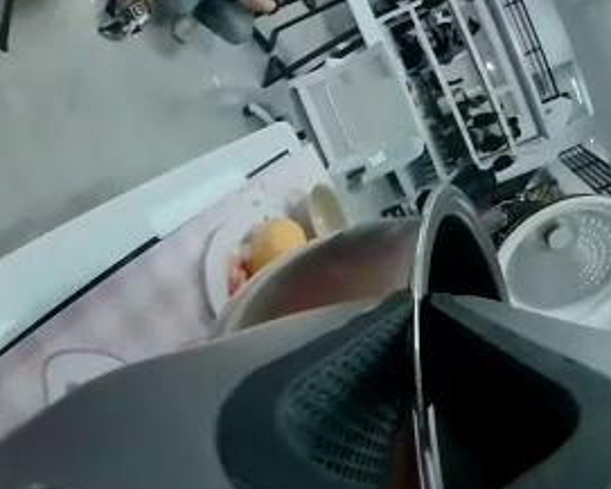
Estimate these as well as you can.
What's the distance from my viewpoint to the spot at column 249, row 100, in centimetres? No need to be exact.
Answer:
Roughly 182 cm from the viewpoint.
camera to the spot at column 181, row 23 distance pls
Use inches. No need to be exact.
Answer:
It's roughly 54 in from the lens.
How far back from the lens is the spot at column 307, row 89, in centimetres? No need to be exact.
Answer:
I'd say 144 cm.
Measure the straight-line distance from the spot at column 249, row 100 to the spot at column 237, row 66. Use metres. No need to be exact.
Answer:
approx 0.21 m
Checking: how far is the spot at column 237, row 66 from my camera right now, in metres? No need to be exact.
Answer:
I'd estimate 1.78 m.
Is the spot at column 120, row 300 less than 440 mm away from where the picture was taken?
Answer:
yes
